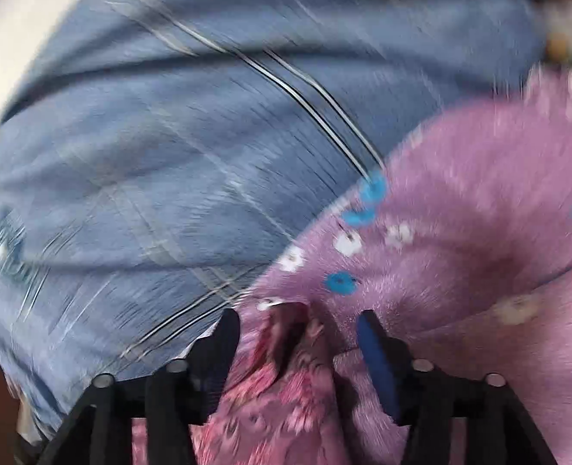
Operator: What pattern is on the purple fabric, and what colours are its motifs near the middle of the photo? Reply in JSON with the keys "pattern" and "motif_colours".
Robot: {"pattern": "floral", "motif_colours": ["white", "blue"]}
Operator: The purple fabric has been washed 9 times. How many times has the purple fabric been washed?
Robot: The purple fabric has been washed 9 times.
Operator: Can you tell how far the purple sheet at (x=484, y=252) is from the camera?
Robot: 10.8 cm
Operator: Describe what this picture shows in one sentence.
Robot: A black two-fingered gripper is over rumpled purple fabric with small flowers on it, next to a blue fabric with pale and dark stripes.
